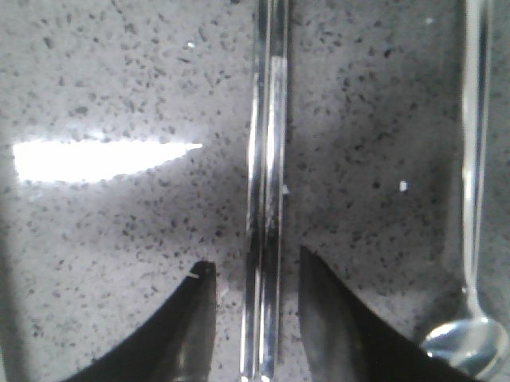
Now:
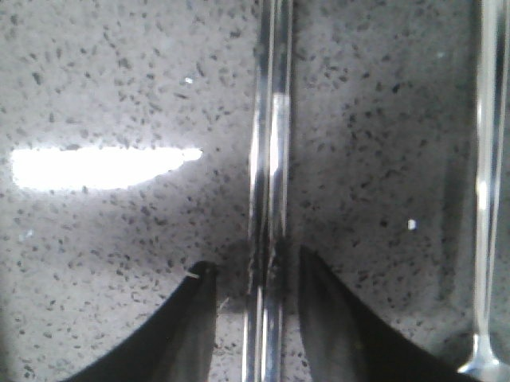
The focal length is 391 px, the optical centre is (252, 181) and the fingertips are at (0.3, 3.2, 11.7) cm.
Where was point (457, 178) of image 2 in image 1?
[445, 141]
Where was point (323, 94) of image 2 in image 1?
[318, 58]
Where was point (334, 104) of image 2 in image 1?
[329, 68]
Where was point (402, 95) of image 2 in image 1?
[393, 59]
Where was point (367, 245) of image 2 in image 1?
[361, 206]
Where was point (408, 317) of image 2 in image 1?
[400, 277]
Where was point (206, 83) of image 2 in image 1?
[208, 47]
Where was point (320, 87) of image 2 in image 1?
[316, 51]
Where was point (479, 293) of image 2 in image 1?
[467, 253]
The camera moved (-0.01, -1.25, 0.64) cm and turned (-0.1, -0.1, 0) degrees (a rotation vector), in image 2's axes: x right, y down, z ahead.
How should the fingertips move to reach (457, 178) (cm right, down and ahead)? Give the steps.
In image 1: (445, 141)
Lens distortion: small
Without the rotation = (445, 141) rotated by (0.1, 0.1, 0) degrees = (446, 140)
Shift in y = 140 - 178 = -38 px
Pixels from centre = 140 - 181 = -41 px
Depth = (focal length × move down - pixels from centre × move ahead) / shift = (391 × (-1.25) - (-41) × 0.64) / (-38) = (-488.75 - (-26.24)) / (-38) = -462.51 / (-38) = 12.2 cm
Right of the camera = (x - centre x) × depth / focal length = (457 - 252) × 12.2 / 391 = 6.4 cm
Down from the camera = (y - centre y) × depth / focal length = (178 - 181) × 12.2 / 391 = -0.1 cm
Offset = (right, down, depth) - fingertips = (6.4, -0.1, 12.2) - (0.3, 3.2, 11.7) = (6.1, -3.3, 0.5) cm
If I closed now, would that point be between the fingertips? no
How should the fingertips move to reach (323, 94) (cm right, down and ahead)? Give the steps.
In image 1: (318, 58)
Lens distortion: small
Without the rotation = (318, 58) rotated by (0.1, 0.1, 0) degrees = (319, 57)
Shift in y = 57 - 94 = -37 px
Pixels from centre = 57 - 181 = -124 px
Depth = (focal length × move down - pixels from centre × move ahead) / shift = (391 × (-1.25) - (-124) × 0.64) / (-37) = (-488.75 - (-79.36)) / (-37) = -409.39 / (-37) = 11.1 cm
Right of the camera = (x - centre x) × depth / focal length = (323 - 252) × 11.1 / 391 = 2.0 cm
Down from the camera = (y - centre y) × depth / focal length = (94 - 181) × 11.1 / 391 = -2.5 cm
Offset = (right, down, depth) - fingertips = (2.0, -2.5, 11.1) - (0.3, 3.2, 11.7) = (1.7, -5.7, -0.6) cm
If I closed now, would that point be between the fingertips? no
